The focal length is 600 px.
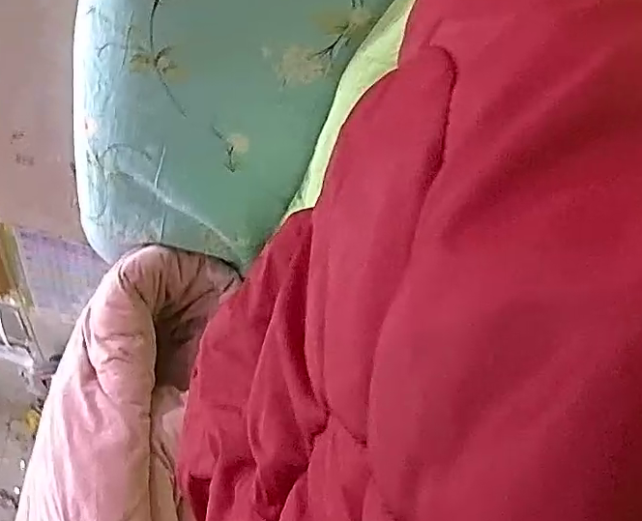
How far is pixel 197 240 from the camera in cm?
86.9

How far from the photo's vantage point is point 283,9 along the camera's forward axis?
533 mm

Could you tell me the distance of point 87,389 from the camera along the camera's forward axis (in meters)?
0.840

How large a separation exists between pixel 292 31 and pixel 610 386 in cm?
55.8

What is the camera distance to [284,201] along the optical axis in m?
0.779

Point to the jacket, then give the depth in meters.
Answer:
[556,317], 0.064 meters

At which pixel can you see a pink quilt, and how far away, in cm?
(101,452), 76.6 cm

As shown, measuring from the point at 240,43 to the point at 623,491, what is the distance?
58.9 centimetres

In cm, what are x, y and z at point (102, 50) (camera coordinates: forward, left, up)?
(61.4, 25.6, 24.5)

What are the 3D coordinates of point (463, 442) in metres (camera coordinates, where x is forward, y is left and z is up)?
(0.067, -0.017, -0.021)

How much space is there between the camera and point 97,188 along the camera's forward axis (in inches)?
33.04

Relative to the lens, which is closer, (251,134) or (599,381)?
(599,381)

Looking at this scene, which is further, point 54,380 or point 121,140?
point 54,380

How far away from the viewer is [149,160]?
2.430 ft

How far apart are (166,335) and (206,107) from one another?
0.418m

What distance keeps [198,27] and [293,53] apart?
0.101 m

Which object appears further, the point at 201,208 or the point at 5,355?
the point at 5,355

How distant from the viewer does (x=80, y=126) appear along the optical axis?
0.765 m

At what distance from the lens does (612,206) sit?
72 millimetres
